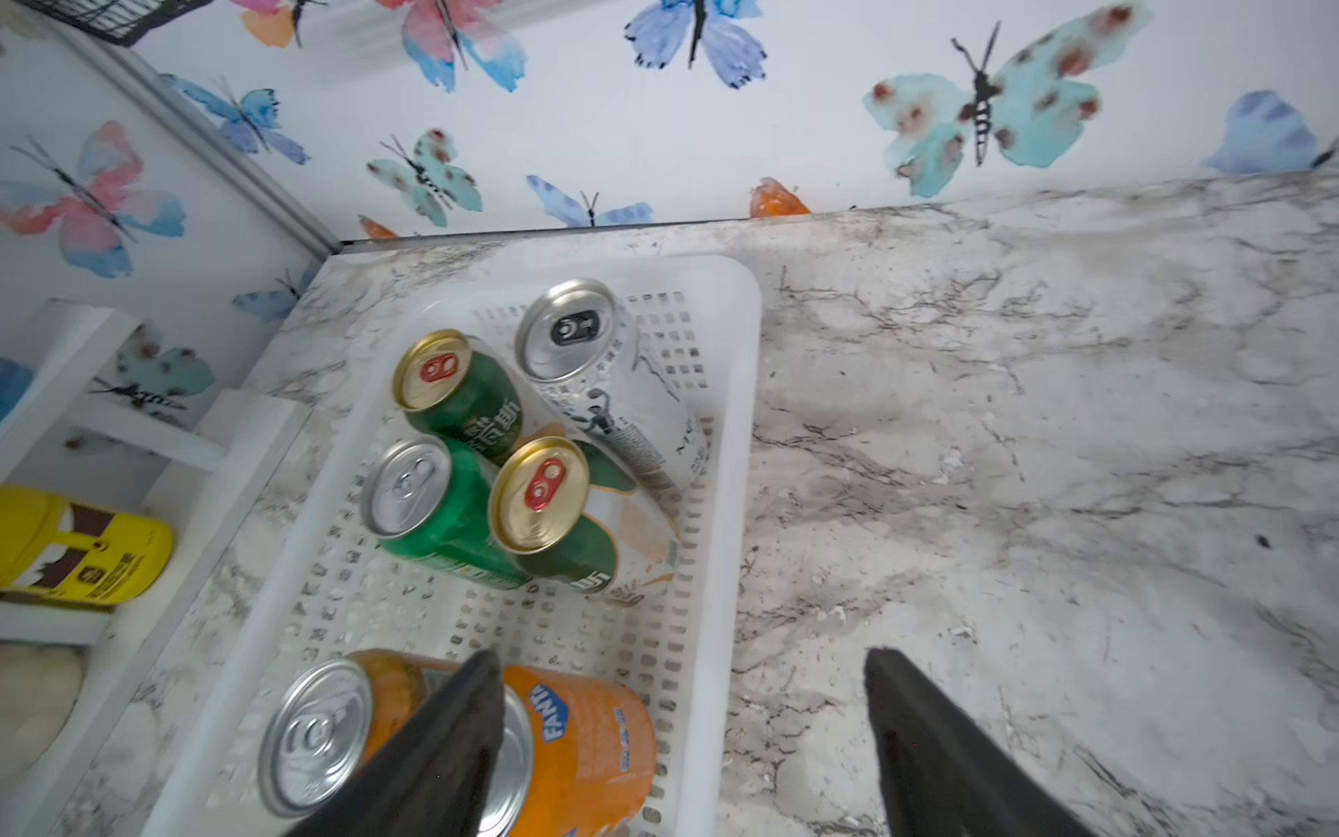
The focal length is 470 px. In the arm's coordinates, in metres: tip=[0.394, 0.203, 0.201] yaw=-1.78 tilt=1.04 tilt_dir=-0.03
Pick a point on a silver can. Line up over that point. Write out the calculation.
Silver can: at (588, 361)
Where the gripper would land: (779, 710)
Offset right in the image ≈ -0.053 m
Offset up in the image ≈ 0.120 m
Image right, in the arm's axes = (cos(yaw), sin(yaw)) = (cos(-1.78), sin(-1.78)) = (-0.208, -0.978)
Image up, in the arm's axes = (-sin(yaw), cos(yaw)) = (0.978, -0.208)
Move = offset right × image right + offset up × image up = -0.053 × (-0.208, -0.978) + 0.120 × (0.978, -0.208) = (0.128, 0.027) m
New position = tip + move = (0.394, 0.203) + (0.128, 0.027) = (0.522, 0.230) m
Distance to move = √(0.128² + 0.027²) = 0.131 m
Lined up already (within 0.02 m)? 0.131 ≥ 0.02, so no
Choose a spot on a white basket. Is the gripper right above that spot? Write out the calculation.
White basket: at (346, 600)
Where the gripper would land: (779, 710)
Offset right in the image ≈ -0.244 m
Offset up in the image ≈ 0.051 m
Image right, in the arm's axes = (cos(yaw), sin(yaw)) = (cos(-1.78), sin(-1.78)) = (-0.208, -0.978)
Image up, in the arm's axes = (-sin(yaw), cos(yaw)) = (0.978, -0.208)
Move = offset right × image right + offset up × image up = -0.244 × (-0.208, -0.978) + 0.051 × (0.978, -0.208) = (0.101, 0.228) m
New position = tip + move = (0.394, 0.203) + (0.101, 0.228) = (0.495, 0.431) m
Distance to move = √(0.101² + 0.228²) = 0.249 m
Lined up (within 0.02 m)? 0.249 ≥ 0.02, so no
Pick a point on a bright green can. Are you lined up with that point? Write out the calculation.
Bright green can: at (429, 480)
Where the gripper would land: (779, 710)
Offset right in the image ≈ -0.157 m
Offset up in the image ≈ 0.094 m
Image right, in the arm's axes = (cos(yaw), sin(yaw)) = (cos(-1.78), sin(-1.78)) = (-0.208, -0.978)
Image up, in the arm's axes = (-sin(yaw), cos(yaw)) = (0.978, -0.208)
Move = offset right × image right + offset up × image up = -0.157 × (-0.208, -0.978) + 0.094 × (0.978, -0.208) = (0.125, 0.134) m
New position = tip + move = (0.394, 0.203) + (0.125, 0.134) = (0.519, 0.337) m
Distance to move = √(0.125² + 0.134²) = 0.183 m
Lined up (within 0.02 m)? 0.183 ≥ 0.02, so no
